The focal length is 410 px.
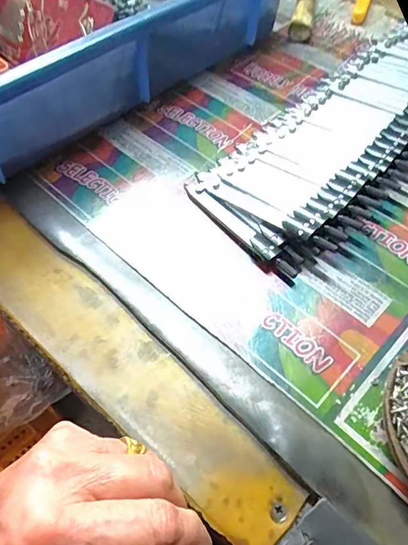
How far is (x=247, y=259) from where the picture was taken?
0.960 feet

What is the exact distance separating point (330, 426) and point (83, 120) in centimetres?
29.6

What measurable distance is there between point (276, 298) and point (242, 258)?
41 mm

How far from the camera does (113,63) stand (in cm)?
32.6

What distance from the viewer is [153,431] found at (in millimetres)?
214

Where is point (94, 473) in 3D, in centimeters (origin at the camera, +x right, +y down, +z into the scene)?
(-4.2, 7.6, 14.9)

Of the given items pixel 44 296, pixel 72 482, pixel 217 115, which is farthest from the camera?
pixel 217 115

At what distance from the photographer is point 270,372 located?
0.773 feet

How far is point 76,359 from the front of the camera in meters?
0.237

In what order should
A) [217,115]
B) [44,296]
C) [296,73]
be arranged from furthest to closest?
[296,73], [217,115], [44,296]

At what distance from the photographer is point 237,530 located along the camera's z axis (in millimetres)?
192

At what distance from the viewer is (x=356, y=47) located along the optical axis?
45.8 cm

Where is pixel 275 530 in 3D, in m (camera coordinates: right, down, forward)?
(0.035, 0.125, 0.192)

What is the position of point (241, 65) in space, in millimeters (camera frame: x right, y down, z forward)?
(37, -206, 428)

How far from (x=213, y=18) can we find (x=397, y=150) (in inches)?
7.82

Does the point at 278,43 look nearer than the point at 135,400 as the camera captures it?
No

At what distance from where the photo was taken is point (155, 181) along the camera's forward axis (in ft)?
1.085

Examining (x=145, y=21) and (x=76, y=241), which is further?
(x=145, y=21)

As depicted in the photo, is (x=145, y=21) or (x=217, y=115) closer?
(x=145, y=21)

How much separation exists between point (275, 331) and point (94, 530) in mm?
157

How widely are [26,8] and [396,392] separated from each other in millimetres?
421

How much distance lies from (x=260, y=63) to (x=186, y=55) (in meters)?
0.092

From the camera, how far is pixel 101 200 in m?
0.317
